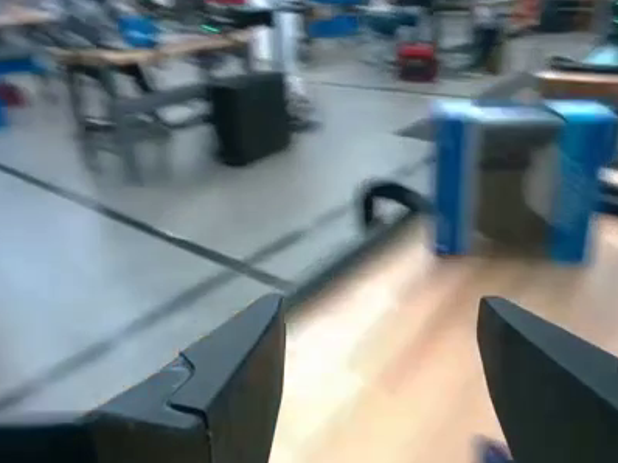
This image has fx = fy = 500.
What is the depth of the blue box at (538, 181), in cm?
50.9
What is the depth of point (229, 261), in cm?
221.9
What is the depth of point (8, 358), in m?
1.751
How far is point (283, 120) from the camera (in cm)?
334.4
